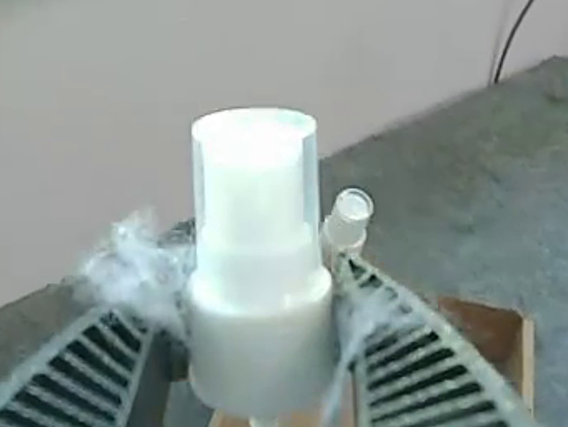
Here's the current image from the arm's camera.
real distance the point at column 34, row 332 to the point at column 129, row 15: 8.6 inches
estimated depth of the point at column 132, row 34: 18.3 inches
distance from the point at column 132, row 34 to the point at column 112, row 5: 1.0 inches
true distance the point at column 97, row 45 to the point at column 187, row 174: 5.3 inches
